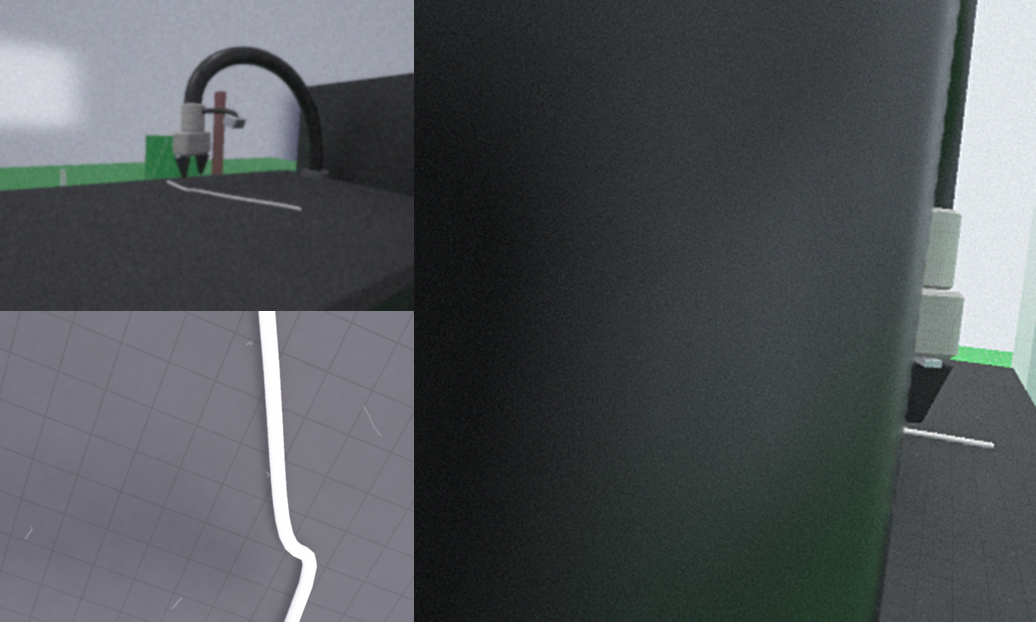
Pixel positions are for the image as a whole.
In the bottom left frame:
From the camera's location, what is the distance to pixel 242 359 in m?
0.154

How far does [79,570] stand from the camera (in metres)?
0.181

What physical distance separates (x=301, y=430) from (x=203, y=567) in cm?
6.6

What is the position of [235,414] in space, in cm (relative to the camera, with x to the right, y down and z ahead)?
(1.0, -1.8, 16.0)

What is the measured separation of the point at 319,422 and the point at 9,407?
4.34 inches

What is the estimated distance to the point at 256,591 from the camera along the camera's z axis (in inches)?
7.26

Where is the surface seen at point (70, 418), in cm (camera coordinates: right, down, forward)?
(-4.9, -1.7, 16.1)

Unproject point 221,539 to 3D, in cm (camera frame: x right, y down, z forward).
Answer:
(0.6, 2.8, 17.7)

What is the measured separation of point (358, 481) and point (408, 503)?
0.85 inches

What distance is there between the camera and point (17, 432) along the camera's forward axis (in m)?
0.162

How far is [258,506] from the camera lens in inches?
6.77

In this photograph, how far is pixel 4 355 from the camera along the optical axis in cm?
15.3

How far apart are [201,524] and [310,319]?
0.083 metres

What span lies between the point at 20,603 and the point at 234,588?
89 millimetres

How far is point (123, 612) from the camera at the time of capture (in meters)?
0.188

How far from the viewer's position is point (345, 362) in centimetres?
15.4

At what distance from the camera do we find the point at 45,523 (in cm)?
17.4
